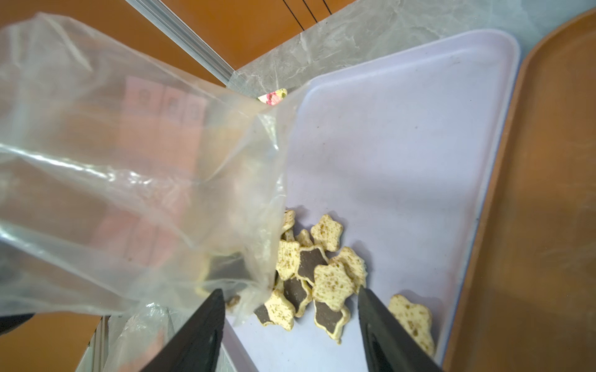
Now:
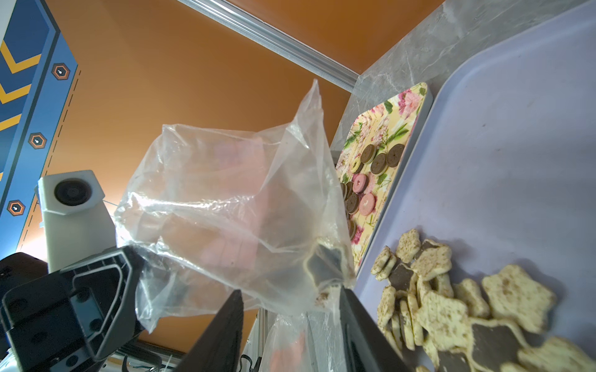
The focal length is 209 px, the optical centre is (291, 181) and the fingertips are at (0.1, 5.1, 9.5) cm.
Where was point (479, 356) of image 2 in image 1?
[302, 270]
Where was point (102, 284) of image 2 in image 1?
out of view
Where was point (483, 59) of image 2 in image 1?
[320, 82]
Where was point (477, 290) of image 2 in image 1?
[307, 234]
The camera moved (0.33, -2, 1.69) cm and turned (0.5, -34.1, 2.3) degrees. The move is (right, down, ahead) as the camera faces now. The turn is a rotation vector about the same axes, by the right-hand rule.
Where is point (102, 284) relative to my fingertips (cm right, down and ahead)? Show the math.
Match in image 1: out of view, so can't triangulate
Estimated depth ≈ 15.1 cm
Right of the camera ≈ -13.7 cm
Down from the camera ≈ 7.0 cm
Offset = (right, down, depth) − fingertips = (-13.7, 7.0, 15.1) − (0.1, 5.1, 9.5) = (-13.8, 1.9, 5.6) cm
Between the fingers? no
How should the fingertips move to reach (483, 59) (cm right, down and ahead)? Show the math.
Match in image 1: (320, 82)
Lens distortion: small, but non-square pixels can throw off triangulation
Estimated depth ≈ 19.5 cm
Right of the camera ≈ 18.0 cm
Down from the camera ≈ -10.6 cm
Offset = (right, down, depth) − fingertips = (18.0, -10.6, 19.5) − (0.1, 5.1, 9.5) = (17.9, -15.7, 10.0) cm
Between the fingers? no
